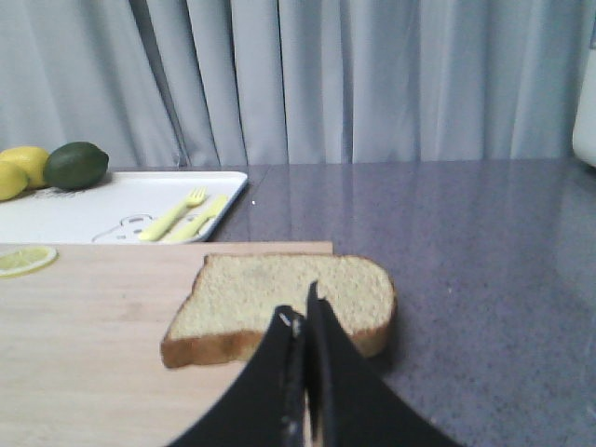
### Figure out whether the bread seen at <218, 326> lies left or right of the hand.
Left

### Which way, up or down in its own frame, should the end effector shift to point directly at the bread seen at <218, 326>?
Down

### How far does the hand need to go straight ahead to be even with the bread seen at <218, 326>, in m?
0.14m

